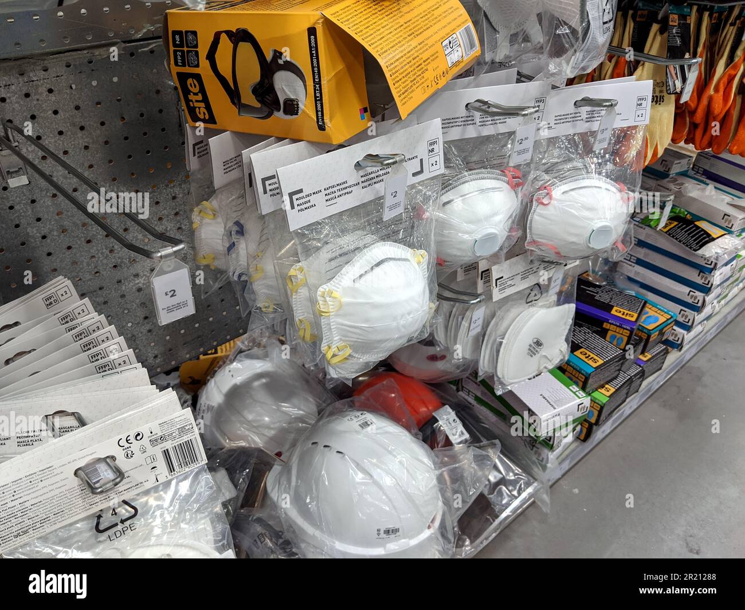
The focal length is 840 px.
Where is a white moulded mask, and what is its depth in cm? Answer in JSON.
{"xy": [373, 306], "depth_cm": 75.5}
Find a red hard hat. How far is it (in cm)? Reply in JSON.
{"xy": [399, 394], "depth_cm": 112.6}
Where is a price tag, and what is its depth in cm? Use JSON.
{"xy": [172, 291], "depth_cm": 74.5}
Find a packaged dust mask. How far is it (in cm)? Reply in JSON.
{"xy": [364, 247], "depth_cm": 78.3}
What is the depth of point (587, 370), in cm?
128.4
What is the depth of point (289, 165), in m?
0.707
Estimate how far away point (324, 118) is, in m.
0.699
